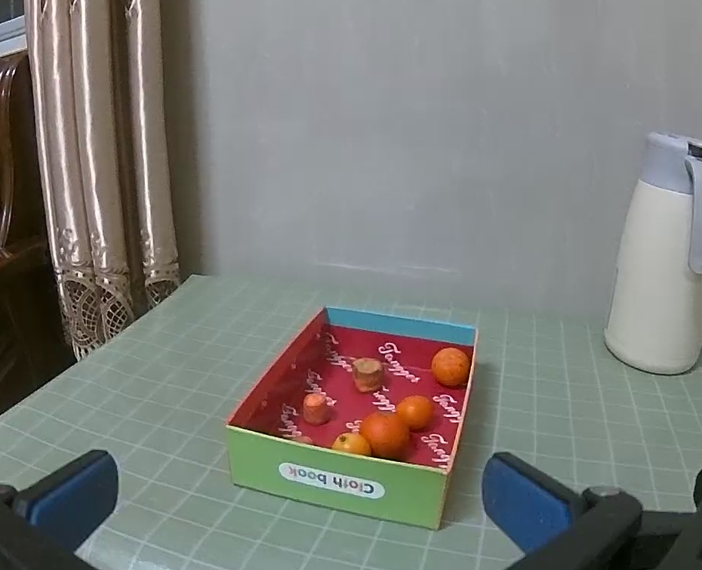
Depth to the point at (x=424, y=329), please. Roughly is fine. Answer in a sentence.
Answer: It's 575 millimetres away.
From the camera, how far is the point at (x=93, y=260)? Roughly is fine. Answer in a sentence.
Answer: The point at (x=93, y=260) sits about 771 millimetres away.
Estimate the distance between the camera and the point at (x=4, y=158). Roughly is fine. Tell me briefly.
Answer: 770 millimetres or so.
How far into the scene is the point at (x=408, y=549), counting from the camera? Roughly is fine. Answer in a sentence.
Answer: It's 355 millimetres away.
